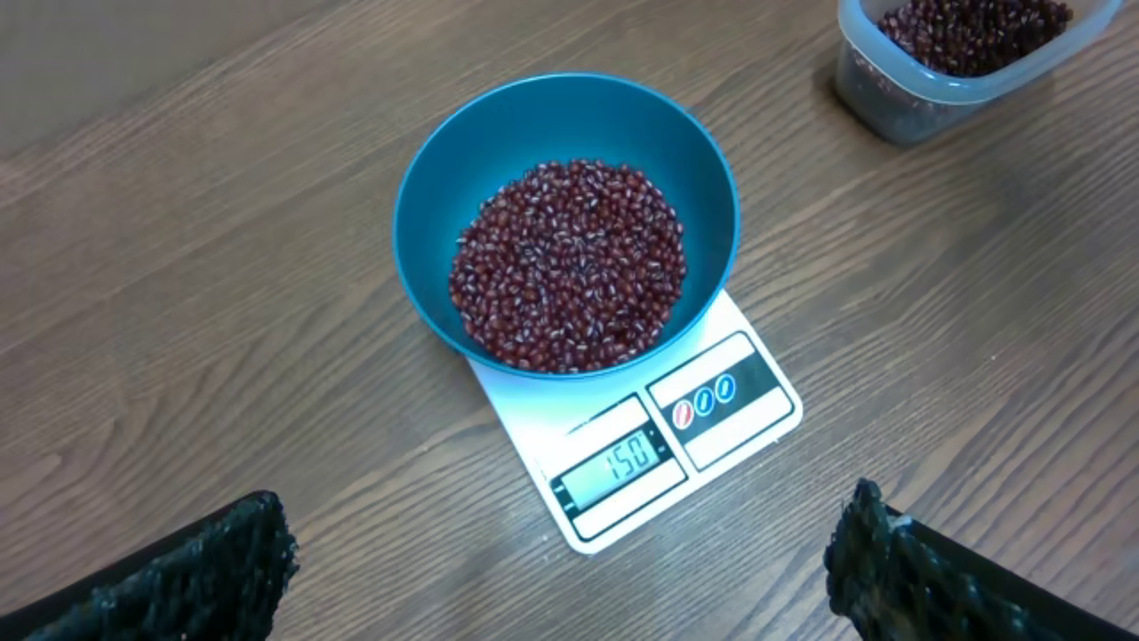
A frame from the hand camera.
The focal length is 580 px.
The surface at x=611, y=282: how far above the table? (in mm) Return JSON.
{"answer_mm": 55}
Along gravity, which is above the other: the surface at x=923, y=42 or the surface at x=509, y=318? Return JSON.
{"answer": "surface at x=509, y=318"}
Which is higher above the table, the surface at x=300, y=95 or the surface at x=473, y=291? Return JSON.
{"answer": "surface at x=473, y=291"}
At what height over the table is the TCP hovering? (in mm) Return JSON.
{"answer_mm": 242}
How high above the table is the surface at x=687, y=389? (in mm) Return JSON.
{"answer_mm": 19}
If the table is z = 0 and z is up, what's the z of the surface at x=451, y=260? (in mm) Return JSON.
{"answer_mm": 53}
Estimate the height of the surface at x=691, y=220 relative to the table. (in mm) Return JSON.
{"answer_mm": 63}
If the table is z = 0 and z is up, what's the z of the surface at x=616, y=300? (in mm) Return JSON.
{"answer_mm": 56}
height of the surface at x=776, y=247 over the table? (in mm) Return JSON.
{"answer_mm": 0}
